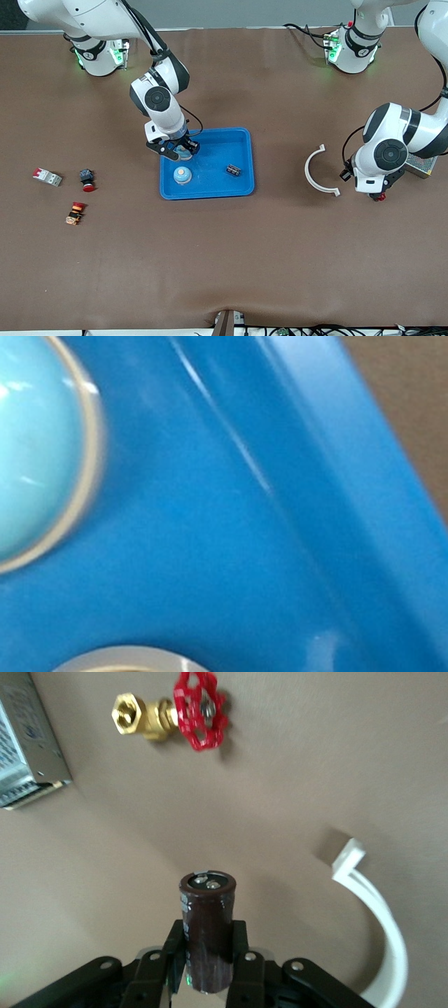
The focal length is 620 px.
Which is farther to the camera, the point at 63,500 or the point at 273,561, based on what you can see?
the point at 273,561

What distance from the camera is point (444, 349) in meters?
0.156

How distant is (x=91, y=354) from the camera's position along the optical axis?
0.149m

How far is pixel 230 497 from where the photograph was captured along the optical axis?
0.498 feet

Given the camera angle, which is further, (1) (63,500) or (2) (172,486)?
(2) (172,486)

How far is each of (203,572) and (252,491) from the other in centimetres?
2.3

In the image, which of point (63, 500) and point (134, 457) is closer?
point (63, 500)

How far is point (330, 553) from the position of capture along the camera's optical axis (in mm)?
142

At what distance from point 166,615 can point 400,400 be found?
7.7 cm

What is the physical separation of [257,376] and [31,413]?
45 millimetres

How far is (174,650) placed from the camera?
0.154 meters

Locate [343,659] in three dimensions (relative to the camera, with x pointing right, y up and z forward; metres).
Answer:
(0.030, -0.039, 0.154)

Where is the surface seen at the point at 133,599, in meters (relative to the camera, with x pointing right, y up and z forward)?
(-0.023, -0.024, 0.153)

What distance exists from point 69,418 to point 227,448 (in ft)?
0.135

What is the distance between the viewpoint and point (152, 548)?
0.152 m

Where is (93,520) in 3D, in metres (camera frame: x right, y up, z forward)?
(-0.032, -0.004, 0.151)

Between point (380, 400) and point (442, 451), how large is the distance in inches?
0.78

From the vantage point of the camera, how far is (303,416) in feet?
0.402

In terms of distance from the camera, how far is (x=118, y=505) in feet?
0.496

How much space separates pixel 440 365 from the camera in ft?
0.513
